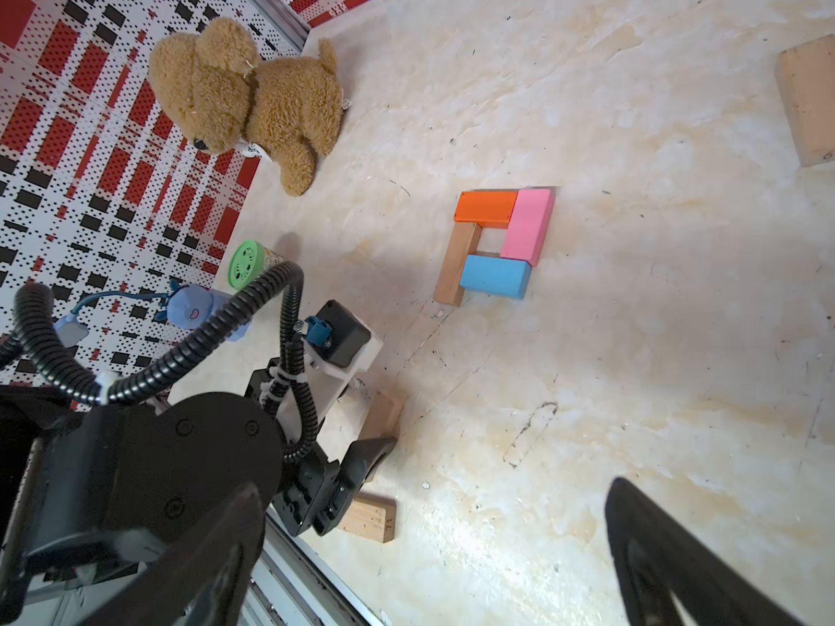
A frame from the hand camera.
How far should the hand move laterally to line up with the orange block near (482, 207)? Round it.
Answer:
Approximately 0.05 m to the right.
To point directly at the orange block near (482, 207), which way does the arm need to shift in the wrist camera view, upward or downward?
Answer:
Move the hand up.
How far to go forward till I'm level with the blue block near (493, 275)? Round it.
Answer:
Close to 0.22 m.
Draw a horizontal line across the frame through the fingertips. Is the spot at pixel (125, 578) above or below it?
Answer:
In the frame, the spot at pixel (125, 578) is below the fingertips.
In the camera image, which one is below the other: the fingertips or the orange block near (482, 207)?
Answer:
The fingertips appear below the orange block near (482, 207) in the camera image.
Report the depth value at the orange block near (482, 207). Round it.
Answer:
It's roughly 0.33 m from the lens.
